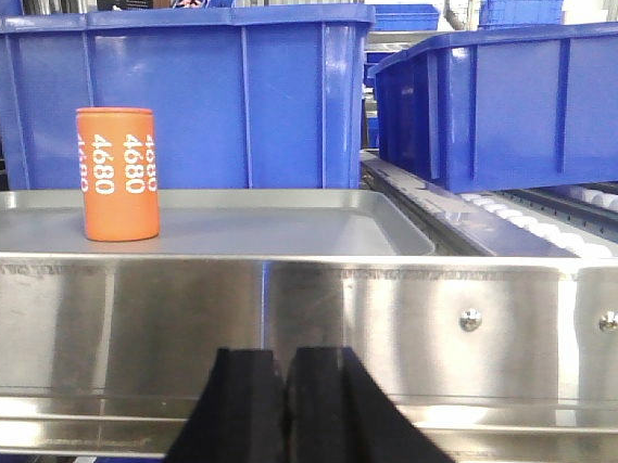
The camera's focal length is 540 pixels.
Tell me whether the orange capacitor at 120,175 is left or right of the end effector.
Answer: Left.
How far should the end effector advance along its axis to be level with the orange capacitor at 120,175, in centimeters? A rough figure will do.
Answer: Roughly 22 cm.
